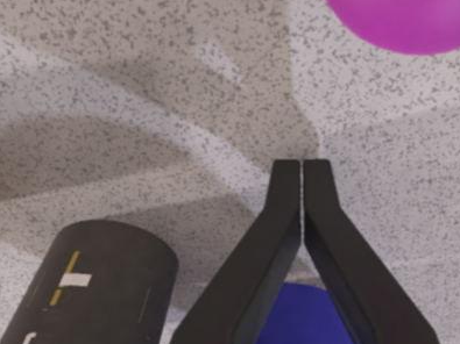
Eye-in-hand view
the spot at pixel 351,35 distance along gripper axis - 0.2 in.
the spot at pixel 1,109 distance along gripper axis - 0.4 in.
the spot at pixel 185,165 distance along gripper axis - 0.3 in.
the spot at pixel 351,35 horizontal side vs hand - Right.
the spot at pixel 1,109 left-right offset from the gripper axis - Left by 3.7 in.
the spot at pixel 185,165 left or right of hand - Left.
